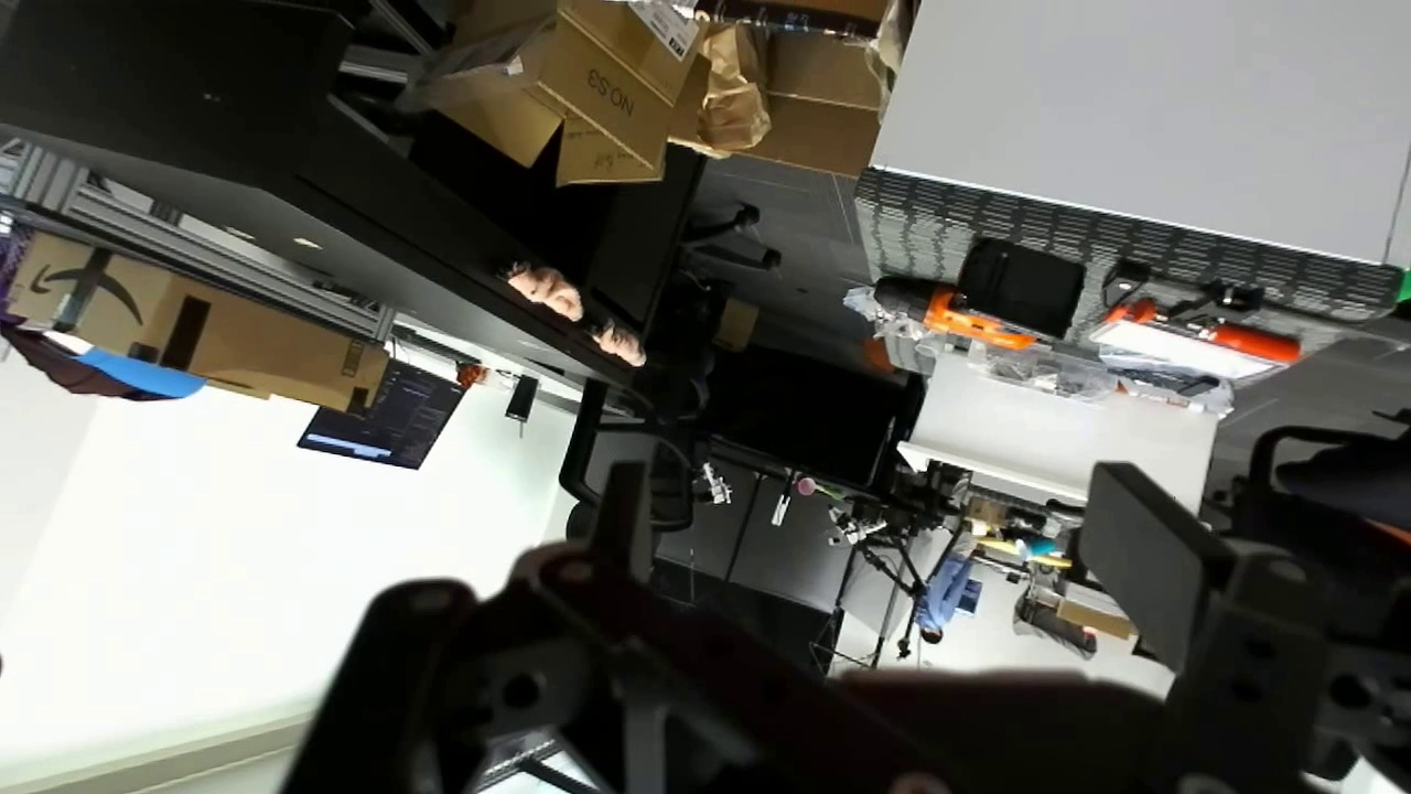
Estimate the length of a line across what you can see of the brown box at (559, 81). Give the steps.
Real size ≈ 30.8 cm
Edges: (455, 49), (671, 117)
Apparent size = √((671 − 455)² + (117 − 49)²) = 226 px
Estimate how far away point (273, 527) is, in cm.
287.4
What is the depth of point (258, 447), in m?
2.701
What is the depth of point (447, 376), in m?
3.307
